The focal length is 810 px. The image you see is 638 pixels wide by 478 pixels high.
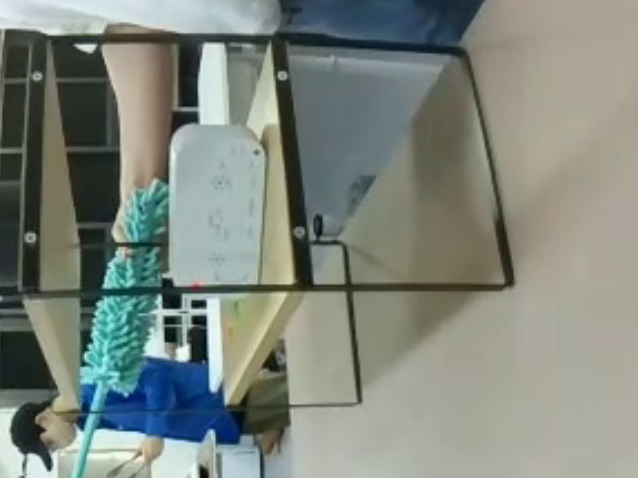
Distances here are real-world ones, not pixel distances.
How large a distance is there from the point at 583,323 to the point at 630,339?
50mm

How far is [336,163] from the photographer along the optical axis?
2.286m

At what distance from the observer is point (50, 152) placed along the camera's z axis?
538 mm

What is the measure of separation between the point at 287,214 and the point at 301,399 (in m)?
0.731

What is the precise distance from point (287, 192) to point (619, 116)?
22.6 centimetres

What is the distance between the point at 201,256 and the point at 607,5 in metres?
0.345

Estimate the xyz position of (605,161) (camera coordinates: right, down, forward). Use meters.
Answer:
(0.167, -0.049, 0.449)

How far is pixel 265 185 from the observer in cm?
61.3

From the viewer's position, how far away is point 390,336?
0.821 m

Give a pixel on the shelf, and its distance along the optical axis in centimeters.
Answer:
[267, 259], 59.7 centimeters

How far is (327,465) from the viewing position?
3.487 ft

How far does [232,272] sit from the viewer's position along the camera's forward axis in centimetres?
61.1

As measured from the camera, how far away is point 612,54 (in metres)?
0.440

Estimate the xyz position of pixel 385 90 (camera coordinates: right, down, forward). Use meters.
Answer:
(0.190, -0.420, 2.225)

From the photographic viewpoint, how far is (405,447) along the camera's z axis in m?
0.766
